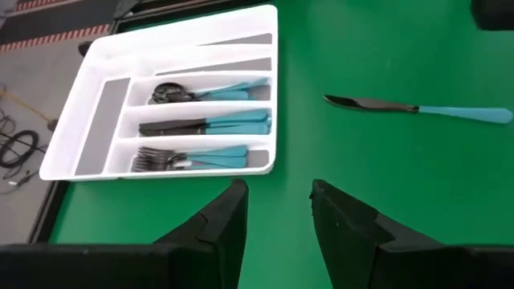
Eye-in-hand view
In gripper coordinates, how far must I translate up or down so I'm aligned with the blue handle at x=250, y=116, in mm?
down 37

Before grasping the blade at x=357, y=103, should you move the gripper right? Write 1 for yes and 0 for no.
1

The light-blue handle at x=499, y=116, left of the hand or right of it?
right

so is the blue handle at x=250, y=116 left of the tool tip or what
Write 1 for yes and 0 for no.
1

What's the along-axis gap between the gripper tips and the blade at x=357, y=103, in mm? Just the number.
289

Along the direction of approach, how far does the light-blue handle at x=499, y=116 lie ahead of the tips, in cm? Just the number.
22.9

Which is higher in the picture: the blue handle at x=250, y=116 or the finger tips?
the blue handle at x=250, y=116

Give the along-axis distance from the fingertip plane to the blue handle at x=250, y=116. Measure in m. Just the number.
0.303

